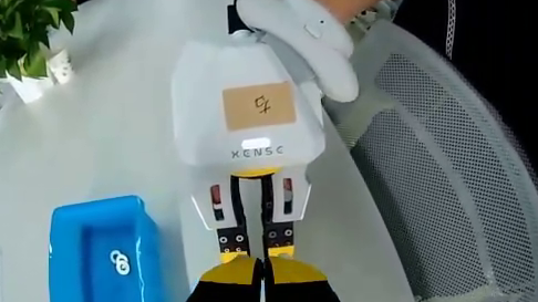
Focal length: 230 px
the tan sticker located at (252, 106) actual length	2.6 cm
